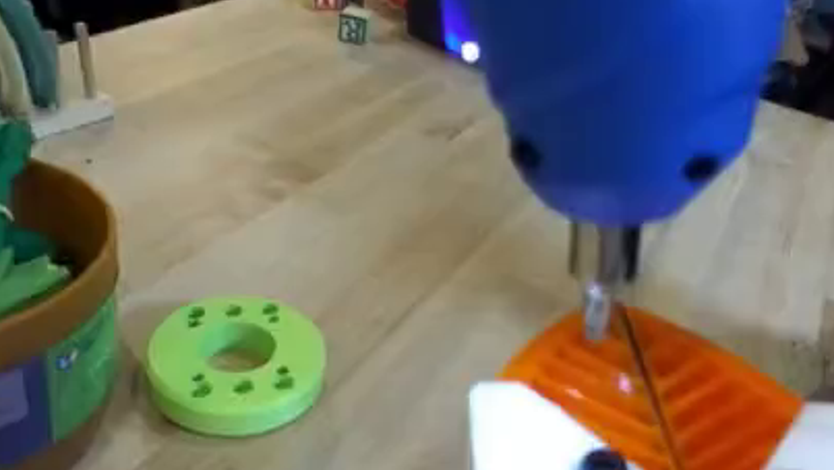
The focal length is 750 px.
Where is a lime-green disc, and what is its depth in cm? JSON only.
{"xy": [234, 357], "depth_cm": 39.7}
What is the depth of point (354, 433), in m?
0.37
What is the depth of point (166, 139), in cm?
58.2
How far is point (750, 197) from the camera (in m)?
0.66
